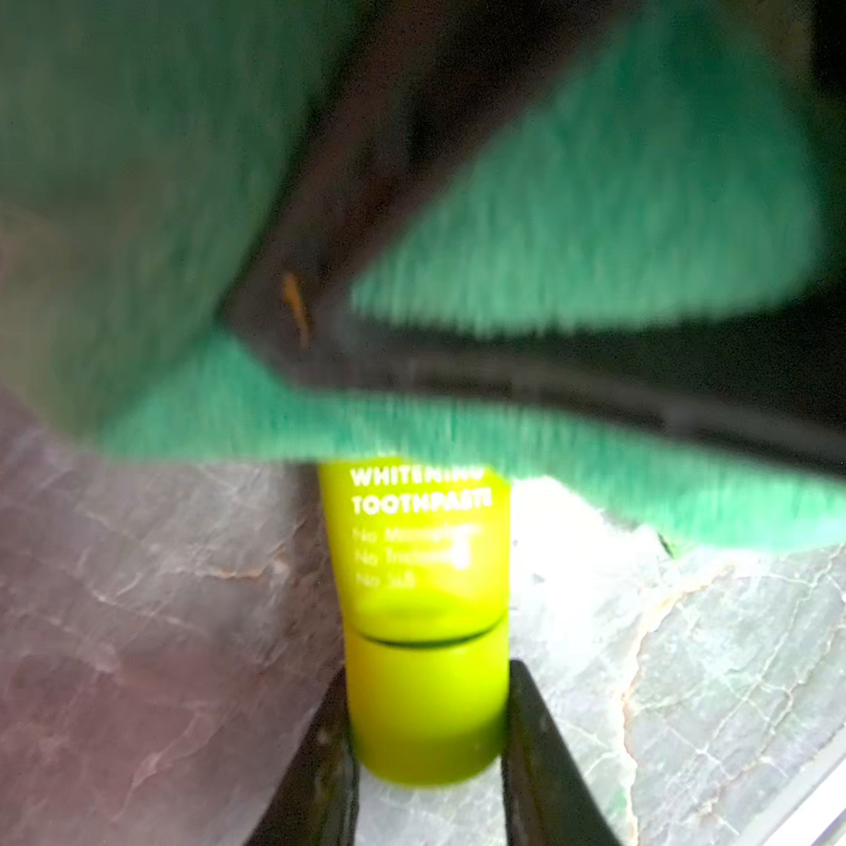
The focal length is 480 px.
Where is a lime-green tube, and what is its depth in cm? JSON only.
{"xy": [416, 521], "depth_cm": 7.4}
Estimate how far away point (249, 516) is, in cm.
9.2
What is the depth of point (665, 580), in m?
0.11
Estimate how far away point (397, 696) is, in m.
0.08
